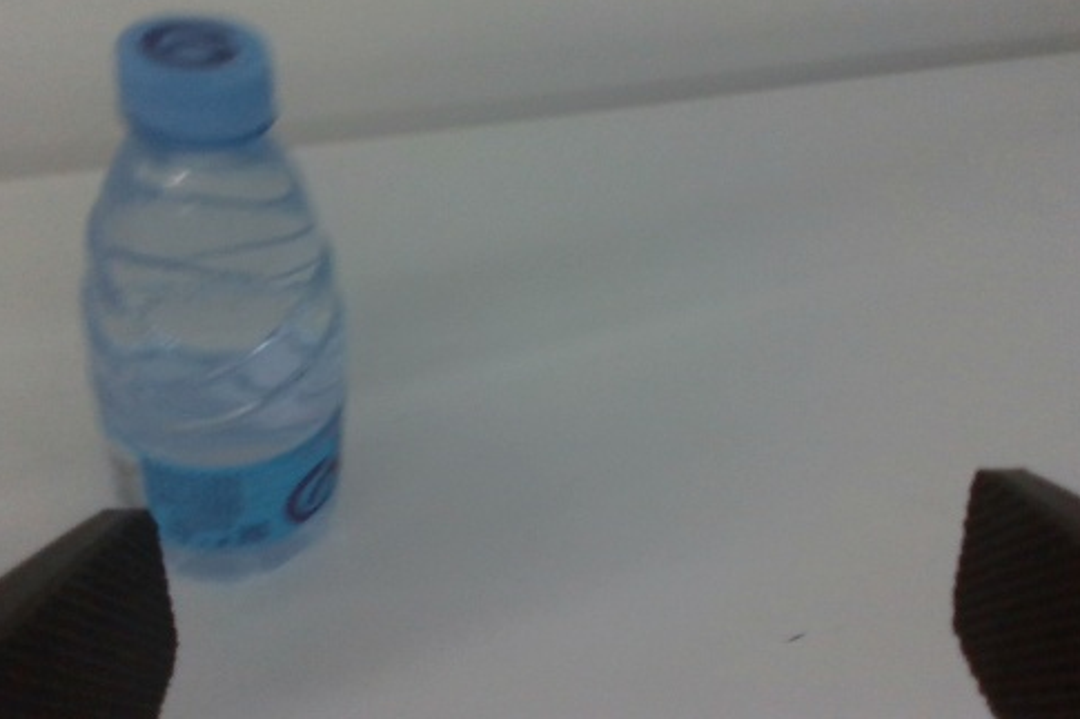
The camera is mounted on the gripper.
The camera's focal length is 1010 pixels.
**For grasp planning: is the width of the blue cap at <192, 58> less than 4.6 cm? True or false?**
True

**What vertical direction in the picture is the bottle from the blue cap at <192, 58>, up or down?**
Down

